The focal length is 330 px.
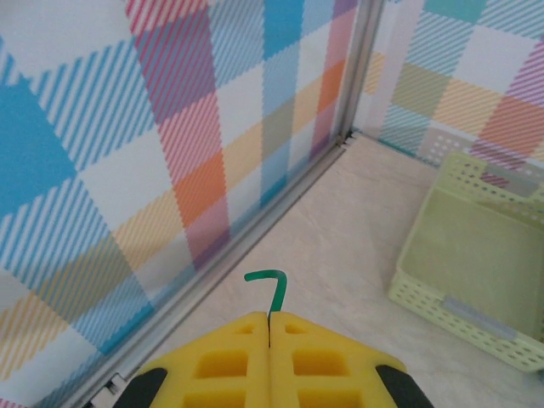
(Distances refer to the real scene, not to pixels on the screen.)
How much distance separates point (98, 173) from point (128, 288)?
0.184 metres

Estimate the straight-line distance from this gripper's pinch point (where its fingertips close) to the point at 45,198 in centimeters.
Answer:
25.9

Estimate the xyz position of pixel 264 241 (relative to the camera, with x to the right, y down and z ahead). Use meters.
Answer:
(-0.004, 0.060, 0.544)

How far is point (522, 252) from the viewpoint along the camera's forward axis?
53.2 cm

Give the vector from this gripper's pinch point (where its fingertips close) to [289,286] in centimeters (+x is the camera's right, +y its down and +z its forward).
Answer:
(3.2, 8.4, 40.1)

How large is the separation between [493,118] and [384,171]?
0.657 feet

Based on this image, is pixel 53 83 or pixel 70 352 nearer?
pixel 53 83

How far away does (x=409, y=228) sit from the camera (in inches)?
22.25

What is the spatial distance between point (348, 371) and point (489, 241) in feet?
1.948

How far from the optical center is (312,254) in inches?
20.82

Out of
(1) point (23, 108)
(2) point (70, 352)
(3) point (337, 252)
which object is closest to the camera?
(1) point (23, 108)

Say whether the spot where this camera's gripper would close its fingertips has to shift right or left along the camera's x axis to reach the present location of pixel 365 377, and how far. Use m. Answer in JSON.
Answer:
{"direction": "right", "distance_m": 0.017}

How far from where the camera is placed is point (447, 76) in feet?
1.905

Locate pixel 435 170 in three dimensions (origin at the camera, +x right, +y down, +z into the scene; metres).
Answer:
(0.335, -0.069, 0.660)

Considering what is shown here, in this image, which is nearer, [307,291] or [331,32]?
[307,291]

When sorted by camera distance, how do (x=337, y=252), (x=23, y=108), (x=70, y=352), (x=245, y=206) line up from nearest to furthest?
1. (x=23, y=108)
2. (x=70, y=352)
3. (x=337, y=252)
4. (x=245, y=206)

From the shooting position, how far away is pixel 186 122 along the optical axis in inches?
14.34

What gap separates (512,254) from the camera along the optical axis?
20.83 inches

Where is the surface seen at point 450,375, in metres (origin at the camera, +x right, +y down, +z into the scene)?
(0.231, 0.214, 0.416)

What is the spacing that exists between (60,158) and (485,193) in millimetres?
631

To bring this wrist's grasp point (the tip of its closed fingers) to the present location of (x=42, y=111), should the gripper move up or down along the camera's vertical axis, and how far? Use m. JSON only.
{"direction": "up", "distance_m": 0.102}

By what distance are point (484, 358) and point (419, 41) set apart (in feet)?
1.661

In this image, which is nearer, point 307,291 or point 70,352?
point 70,352

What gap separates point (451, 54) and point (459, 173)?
0.663ft

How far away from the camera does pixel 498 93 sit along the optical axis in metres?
0.548

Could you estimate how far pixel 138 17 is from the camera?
26.1 centimetres

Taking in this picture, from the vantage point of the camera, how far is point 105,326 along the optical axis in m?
0.427
